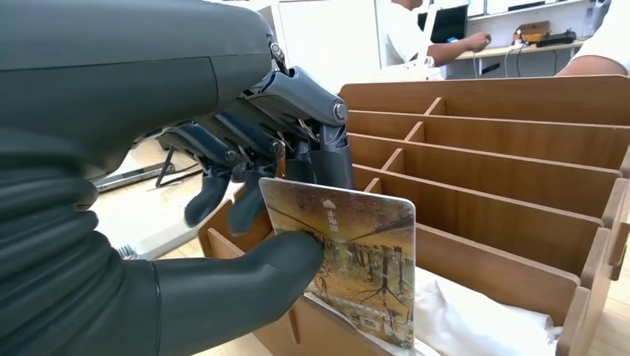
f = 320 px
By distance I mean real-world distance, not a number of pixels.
pixel x=375, y=68 distance from pixel x=480, y=73 - 1.84 meters
foreground pick, pixel x=375, y=68 vs pixel x=480, y=73 - pixel x=375, y=68
